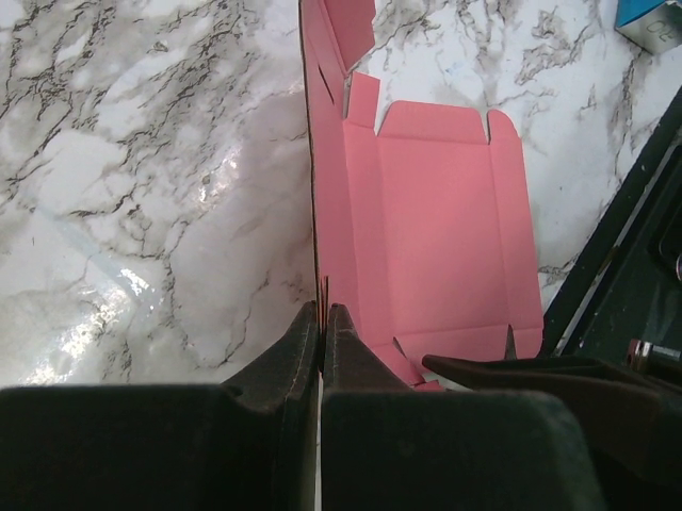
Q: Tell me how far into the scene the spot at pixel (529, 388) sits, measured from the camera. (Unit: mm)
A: about 155 millimeters
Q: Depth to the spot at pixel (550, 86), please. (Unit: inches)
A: about 11.6 inches
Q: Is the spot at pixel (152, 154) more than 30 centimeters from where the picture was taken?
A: no
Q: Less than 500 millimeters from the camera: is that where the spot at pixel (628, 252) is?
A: yes
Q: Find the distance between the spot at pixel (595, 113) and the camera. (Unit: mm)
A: about 308 millimeters
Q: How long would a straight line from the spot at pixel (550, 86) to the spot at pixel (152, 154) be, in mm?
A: about 267 millimeters
